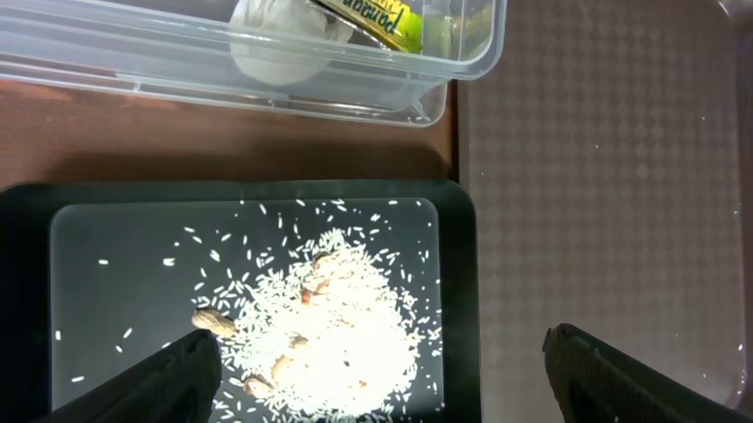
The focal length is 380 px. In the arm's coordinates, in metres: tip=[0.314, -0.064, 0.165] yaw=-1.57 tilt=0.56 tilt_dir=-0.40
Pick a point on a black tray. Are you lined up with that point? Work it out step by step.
Black tray: at (32, 203)
Where the gripper would land: (317, 275)
Error right in the image: about -0.159 m
Error up in the image: about 0.043 m
Image right, in the arm's axes = (cos(yaw), sin(yaw)) = (cos(-1.57), sin(-1.57)) = (0.001, -1.000)
Image up, in the arm's axes = (-sin(yaw), cos(yaw)) = (1.000, 0.001)
Move = error right * image right + error up * image up = -0.159 * (0.001, -1.000) + 0.043 * (1.000, 0.001) = (0.043, 0.159) m
New position = tip + move = (0.314, -0.064) + (0.043, 0.159) = (0.357, 0.095) m
Distance to move = sqrt(0.043^2 + 0.159^2) = 0.165 m
Lined up (within 0.02 m)? 0.165 >= 0.02, so no
